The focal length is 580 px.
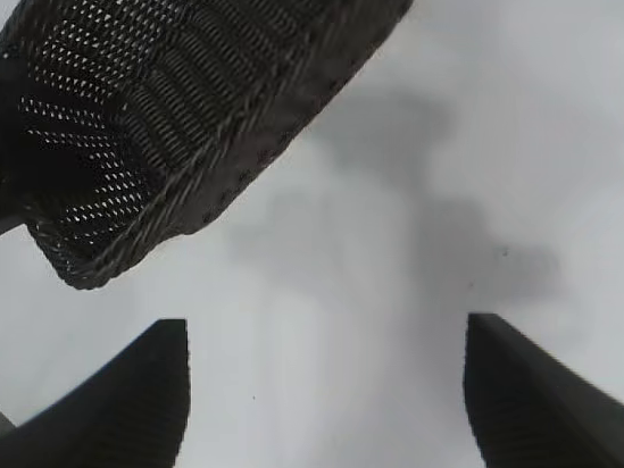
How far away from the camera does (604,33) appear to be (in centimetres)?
29.3

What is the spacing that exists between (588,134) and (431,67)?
95mm

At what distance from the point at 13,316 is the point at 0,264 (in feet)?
0.165

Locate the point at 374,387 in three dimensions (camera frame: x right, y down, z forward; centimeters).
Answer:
(3.4, 8.3, 32.0)

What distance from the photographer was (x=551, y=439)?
3.29 inches

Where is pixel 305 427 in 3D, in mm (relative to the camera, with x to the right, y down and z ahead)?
(-4, 110, 336)

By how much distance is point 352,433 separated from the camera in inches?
12.66

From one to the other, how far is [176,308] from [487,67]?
24.8 centimetres

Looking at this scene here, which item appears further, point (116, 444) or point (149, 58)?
point (149, 58)

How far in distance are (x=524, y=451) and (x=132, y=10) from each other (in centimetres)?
36.0

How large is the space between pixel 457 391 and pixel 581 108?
0.156 meters

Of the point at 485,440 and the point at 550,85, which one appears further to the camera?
the point at 550,85

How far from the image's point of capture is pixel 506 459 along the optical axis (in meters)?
0.102

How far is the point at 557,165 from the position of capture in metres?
0.294

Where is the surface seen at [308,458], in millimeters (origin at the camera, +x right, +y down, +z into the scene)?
(-2, 125, 332)

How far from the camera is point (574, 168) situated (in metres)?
0.289

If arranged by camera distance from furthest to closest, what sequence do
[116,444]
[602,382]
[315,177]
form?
[315,177]
[602,382]
[116,444]

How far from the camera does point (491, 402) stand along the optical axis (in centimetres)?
10.8

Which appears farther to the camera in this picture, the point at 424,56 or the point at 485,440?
the point at 424,56

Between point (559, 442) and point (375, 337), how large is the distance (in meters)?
0.245

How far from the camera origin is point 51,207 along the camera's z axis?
0.340 metres

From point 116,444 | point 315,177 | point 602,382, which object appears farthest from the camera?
point 315,177

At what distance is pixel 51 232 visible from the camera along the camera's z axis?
0.328 meters
